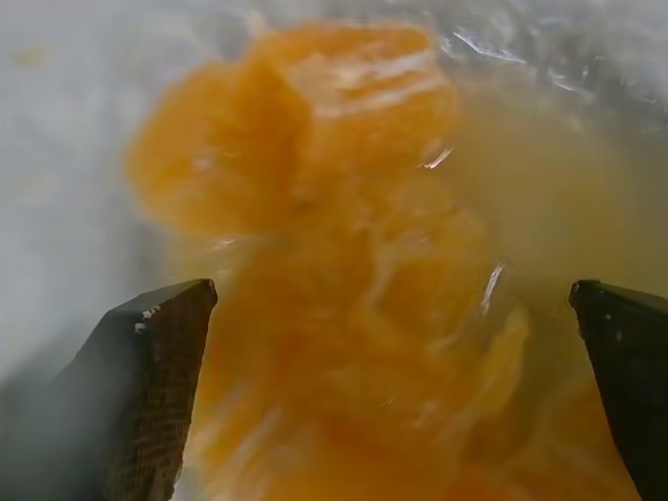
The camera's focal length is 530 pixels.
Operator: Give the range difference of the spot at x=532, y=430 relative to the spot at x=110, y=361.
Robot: The spot at x=532, y=430 is farther by 25 millimetres.
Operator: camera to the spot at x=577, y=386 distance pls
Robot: It's roughly 92 millimetres from the lens.
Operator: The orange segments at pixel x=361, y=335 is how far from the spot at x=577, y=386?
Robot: ~40 millimetres
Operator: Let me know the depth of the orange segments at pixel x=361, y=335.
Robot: It's about 92 millimetres away.
